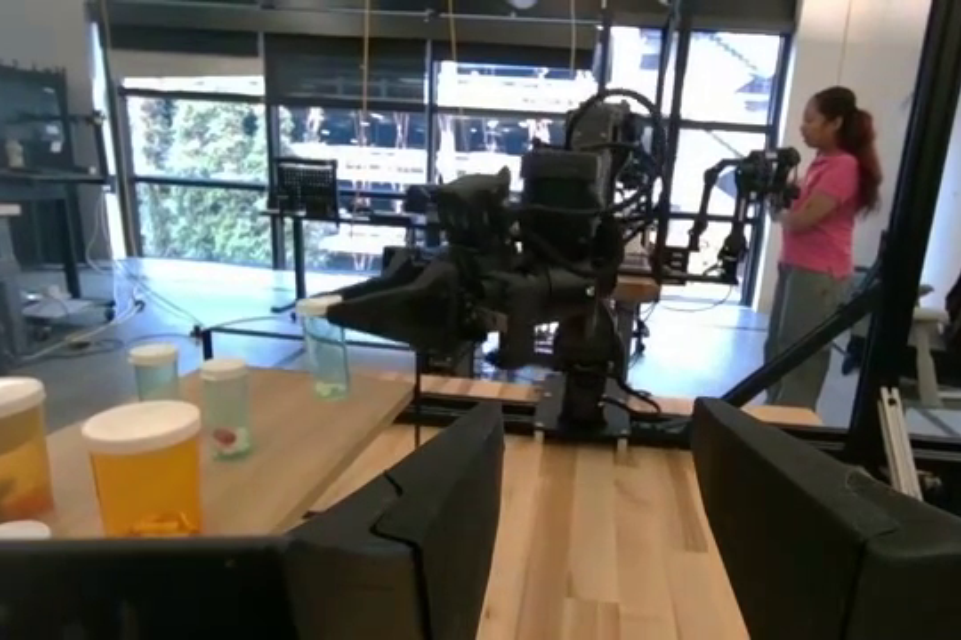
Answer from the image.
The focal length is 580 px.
fingertip centering move for the white cap at column 139, row 427 - left by 19.0 centimetres and down by 7.4 centimetres
the white cap at column 139, row 427 camera depth - 25.4 centimetres
